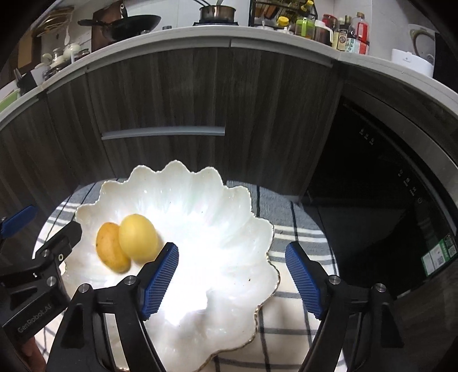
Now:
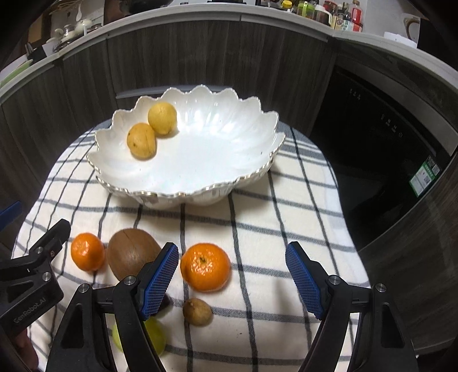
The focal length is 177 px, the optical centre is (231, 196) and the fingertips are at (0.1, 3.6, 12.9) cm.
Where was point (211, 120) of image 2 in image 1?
[191, 211]
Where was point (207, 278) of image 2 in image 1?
out of view
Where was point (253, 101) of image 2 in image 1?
[243, 190]
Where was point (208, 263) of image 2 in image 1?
out of view
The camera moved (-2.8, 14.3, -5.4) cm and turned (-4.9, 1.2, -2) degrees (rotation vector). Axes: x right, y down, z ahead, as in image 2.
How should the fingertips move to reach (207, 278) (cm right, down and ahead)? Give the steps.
Match in image 1: out of view, so can't triangulate
Depth ≈ 13.9 cm
Right of the camera ≈ -2.1 cm
Down from the camera ≈ 7.0 cm
From the fingertips = (right, down, depth) − fingertips = (-2.1, 7.0, 13.9) − (0.1, 3.6, 12.9) = (-2.2, 3.4, 1.0) cm
Is that point where the fingertips would close? no
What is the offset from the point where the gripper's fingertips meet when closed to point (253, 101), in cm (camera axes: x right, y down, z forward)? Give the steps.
Match in image 1: (243, 190)
Lens distortion: too large to triangulate
Depth ≈ 28.3 cm
Right of the camera ≈ 3.9 cm
Down from the camera ≈ -17.2 cm
From the fingertips = (right, down, depth) − fingertips = (3.9, -17.2, 28.3) − (0.1, 3.6, 12.9) = (3.8, -20.8, 15.4) cm
Is that point where the fingertips would close? no
